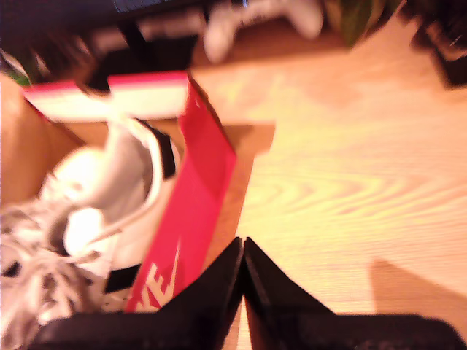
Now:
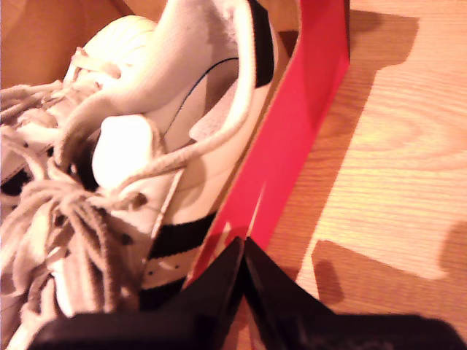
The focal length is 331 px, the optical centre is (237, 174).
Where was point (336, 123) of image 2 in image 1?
[232, 195]
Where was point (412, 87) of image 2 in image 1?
[275, 165]
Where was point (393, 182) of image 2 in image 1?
[270, 225]
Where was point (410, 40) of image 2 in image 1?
[271, 137]
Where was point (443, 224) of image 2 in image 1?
[300, 244]
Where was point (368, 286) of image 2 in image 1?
hidden
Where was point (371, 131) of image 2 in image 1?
[254, 196]
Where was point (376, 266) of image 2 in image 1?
hidden
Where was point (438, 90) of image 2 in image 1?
[289, 164]
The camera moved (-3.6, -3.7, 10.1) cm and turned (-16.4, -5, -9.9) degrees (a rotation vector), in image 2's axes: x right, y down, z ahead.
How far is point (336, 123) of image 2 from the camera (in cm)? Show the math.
In image 1: (232, 195)
Lens distortion: small
With the camera's turn undone = (232, 195) rotated by (16.4, 5, 9.9) degrees = (266, 101)
Disparity in x = 266 - 336 = -70 px
Pixels from centre = 266 - 237 = 29 px
Depth = (focal length * move right - pixels from centre * move ahead) / disparity = (331 * (-3.6) - 29 * 10.1) / (-70) = (-1191.6 - 292.9) / (-70) = -1484.5 / (-70) = 21.2 cm
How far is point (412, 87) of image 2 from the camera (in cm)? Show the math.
In image 1: (275, 165)
Lens distortion: small
With the camera's turn undone = (275, 165) rotated by (16.4, 5, 9.9) degrees = (317, 76)
Disparity in x = 317 - 412 = -95 px
Pixels from centre = 317 - 237 = 80 px
Depth = (focal length * move right - pixels from centre * move ahead) / disparity = (331 * (-3.6) - 80 * 10.1) / (-95) = (-1191.6 - 808) / (-95) = -1999.6 / (-95) = 21.0 cm
